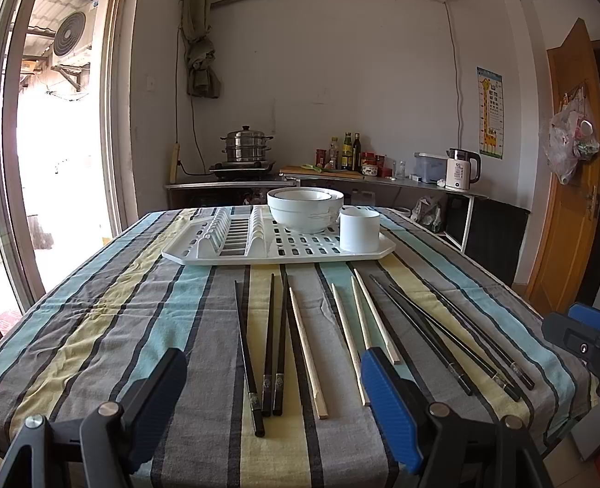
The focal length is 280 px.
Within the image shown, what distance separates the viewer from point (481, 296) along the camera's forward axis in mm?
343

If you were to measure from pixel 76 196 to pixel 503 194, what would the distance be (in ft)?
10.332

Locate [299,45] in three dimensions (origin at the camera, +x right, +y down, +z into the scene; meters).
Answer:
(0.029, -1.276, 1.496)

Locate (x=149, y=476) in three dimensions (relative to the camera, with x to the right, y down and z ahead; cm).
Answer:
(-8.5, 13.3, 10.5)

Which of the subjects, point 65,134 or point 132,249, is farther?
point 65,134

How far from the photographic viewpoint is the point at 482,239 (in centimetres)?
156.2

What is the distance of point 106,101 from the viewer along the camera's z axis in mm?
1019

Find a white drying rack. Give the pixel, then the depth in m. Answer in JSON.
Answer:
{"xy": [276, 254], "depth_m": 0.423}

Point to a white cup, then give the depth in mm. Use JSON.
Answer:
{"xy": [359, 230], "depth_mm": 421}

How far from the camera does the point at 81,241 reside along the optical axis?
1.764 meters

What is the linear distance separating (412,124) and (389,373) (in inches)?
72.90

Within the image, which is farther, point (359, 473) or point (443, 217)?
point (443, 217)

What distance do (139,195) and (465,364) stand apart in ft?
4.458

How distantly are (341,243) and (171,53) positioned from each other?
152.2 centimetres

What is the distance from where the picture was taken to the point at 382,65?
1499 millimetres

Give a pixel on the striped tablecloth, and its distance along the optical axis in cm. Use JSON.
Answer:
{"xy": [115, 328], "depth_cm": 23.6}

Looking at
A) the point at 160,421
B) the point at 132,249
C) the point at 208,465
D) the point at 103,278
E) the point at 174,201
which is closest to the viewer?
the point at 160,421

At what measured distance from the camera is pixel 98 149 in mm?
1047

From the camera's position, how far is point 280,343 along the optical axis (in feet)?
0.788

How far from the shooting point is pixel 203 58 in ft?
4.681
